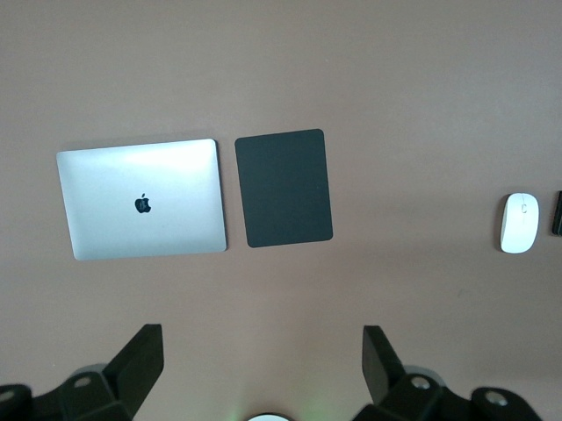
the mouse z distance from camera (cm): 61
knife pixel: not in view
